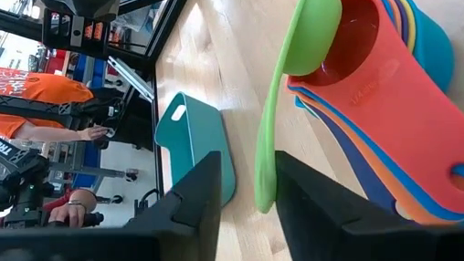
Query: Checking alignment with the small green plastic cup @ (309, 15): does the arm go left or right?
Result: right
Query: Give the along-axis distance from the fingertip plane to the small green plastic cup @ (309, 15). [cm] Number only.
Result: 3.5
